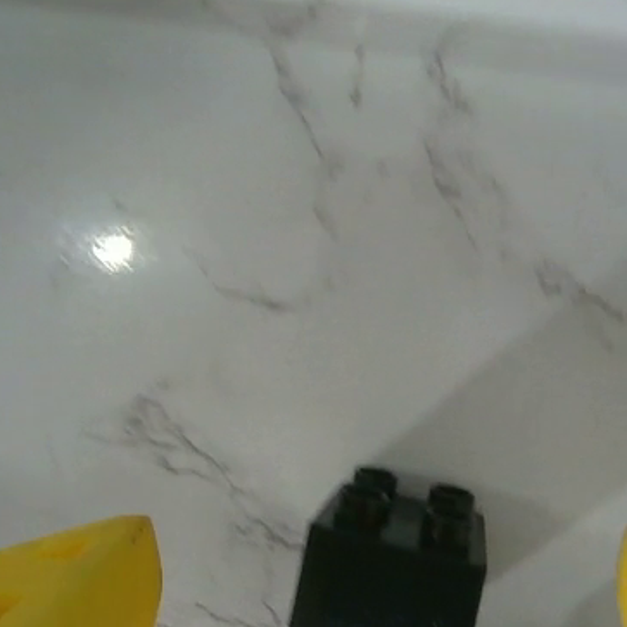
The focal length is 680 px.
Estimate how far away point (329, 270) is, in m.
0.15
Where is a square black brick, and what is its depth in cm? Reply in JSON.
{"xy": [391, 582], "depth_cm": 11.5}
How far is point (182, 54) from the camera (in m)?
0.16
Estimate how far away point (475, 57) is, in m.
0.15
